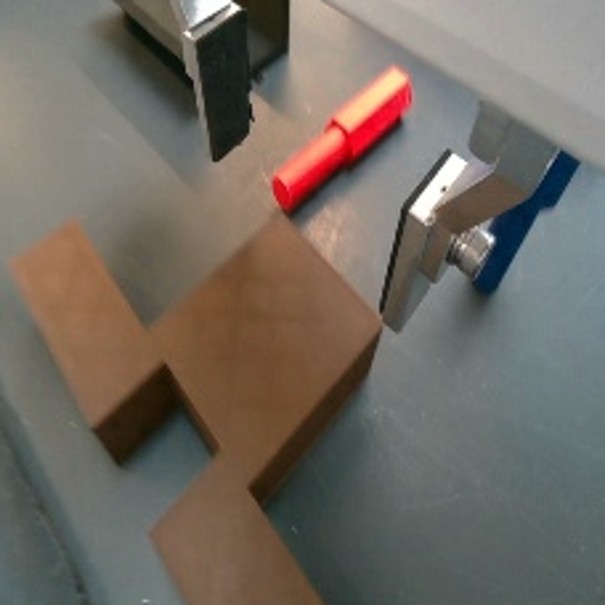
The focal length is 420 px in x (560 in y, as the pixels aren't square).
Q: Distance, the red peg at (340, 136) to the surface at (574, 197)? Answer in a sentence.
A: From the red peg at (340, 136) to the surface at (574, 197) it is 13.7 cm.
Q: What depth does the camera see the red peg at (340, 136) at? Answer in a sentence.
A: In camera coordinates, the red peg at (340, 136) has a depth of 22.9 cm.
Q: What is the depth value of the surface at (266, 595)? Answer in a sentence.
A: The surface at (266, 595) has a depth from the camera of 12.1 cm.
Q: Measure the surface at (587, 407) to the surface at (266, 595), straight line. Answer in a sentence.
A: Going straight from the surface at (587, 407) to the surface at (266, 595) covers 15.3 cm.
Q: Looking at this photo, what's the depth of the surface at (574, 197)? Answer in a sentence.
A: Looking through the camera, the surface at (574, 197) is about 24.2 cm away.
